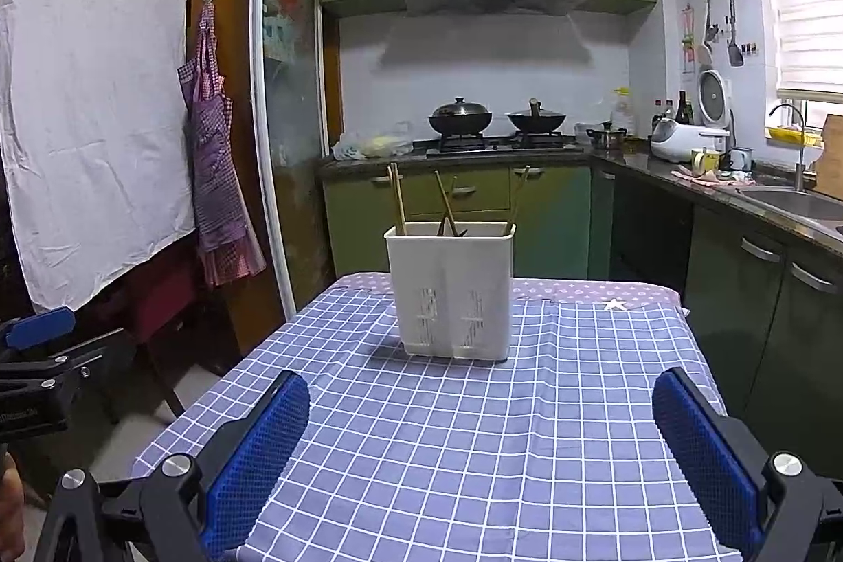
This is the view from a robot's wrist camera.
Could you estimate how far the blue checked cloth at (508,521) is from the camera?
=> The blue checked cloth at (508,521) sits about 0.288 m away.
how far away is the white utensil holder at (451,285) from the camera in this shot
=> 0.481 m from the camera.
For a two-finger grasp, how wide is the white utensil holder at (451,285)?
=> Something like 0.139 m.
